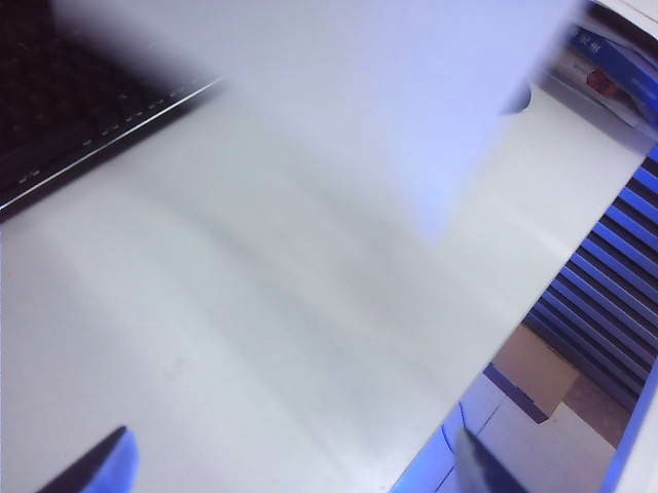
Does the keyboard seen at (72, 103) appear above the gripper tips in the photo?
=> Yes.
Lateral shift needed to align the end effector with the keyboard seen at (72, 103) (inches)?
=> 7.9 in left.
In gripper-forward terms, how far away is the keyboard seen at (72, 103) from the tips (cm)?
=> 30.8 cm.
